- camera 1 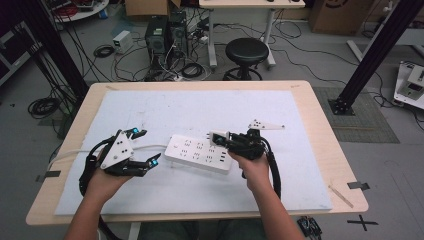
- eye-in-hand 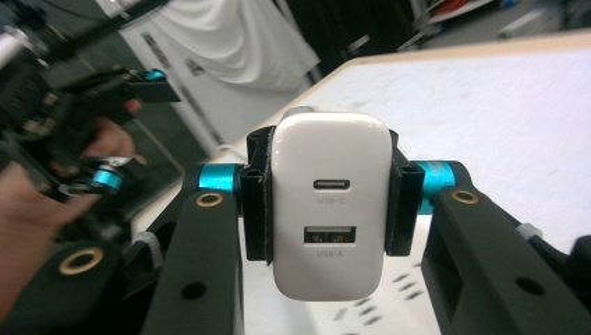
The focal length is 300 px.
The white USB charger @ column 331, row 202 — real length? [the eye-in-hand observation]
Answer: 5.8 cm
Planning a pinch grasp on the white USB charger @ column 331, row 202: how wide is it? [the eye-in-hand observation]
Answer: 3.4 cm
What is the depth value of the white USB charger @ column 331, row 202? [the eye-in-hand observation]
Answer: 9.0 cm
